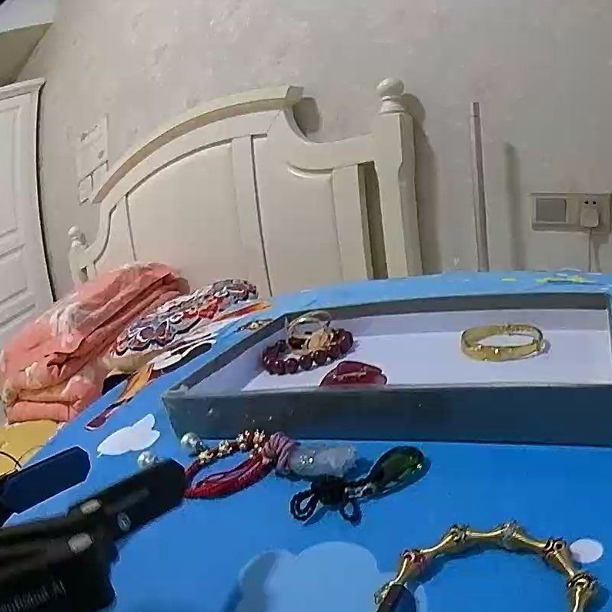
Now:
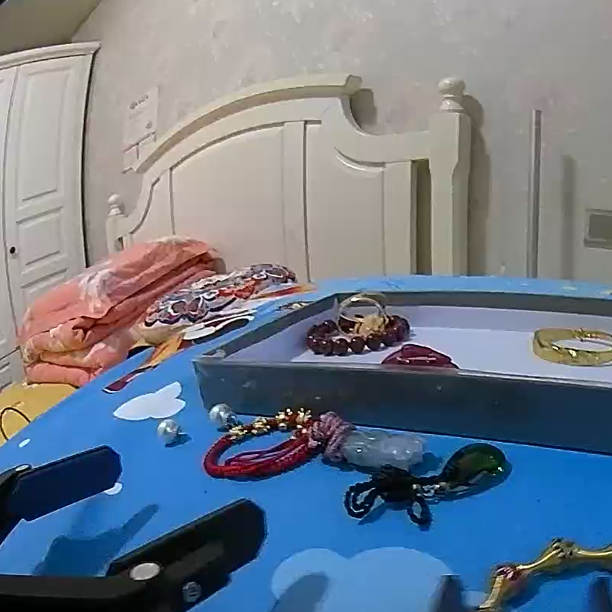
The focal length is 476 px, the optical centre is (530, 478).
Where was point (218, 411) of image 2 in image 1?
[187, 439]
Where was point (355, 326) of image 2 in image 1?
[304, 343]
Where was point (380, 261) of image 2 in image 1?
[336, 264]
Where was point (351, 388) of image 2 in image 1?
[297, 407]
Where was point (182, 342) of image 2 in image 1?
[151, 372]
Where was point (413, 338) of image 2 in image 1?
[355, 349]
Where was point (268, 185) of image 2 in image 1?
[221, 202]
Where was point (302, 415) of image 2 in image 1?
[258, 435]
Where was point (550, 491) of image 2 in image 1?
[460, 482]
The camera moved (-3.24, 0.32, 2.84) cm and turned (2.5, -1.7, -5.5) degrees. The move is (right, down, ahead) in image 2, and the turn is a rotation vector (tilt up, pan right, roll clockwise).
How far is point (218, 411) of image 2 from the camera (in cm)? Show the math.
In image 1: (187, 439)
Lens distortion: too large to triangulate
Depth: about 21.6 cm
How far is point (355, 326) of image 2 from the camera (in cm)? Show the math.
In image 1: (304, 343)
Lens distortion: too large to triangulate
Depth: about 33.8 cm
